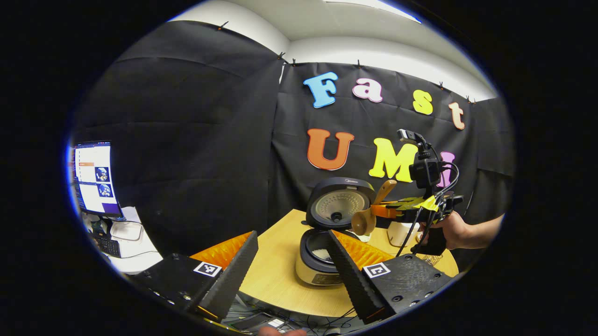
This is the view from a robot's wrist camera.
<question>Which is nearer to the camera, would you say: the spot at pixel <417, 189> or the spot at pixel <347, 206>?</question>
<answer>the spot at pixel <347, 206></answer>
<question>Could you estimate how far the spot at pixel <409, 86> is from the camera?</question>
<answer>0.726 m</answer>
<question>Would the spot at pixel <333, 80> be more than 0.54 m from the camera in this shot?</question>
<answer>yes</answer>
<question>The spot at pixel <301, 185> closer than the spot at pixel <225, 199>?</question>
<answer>no</answer>
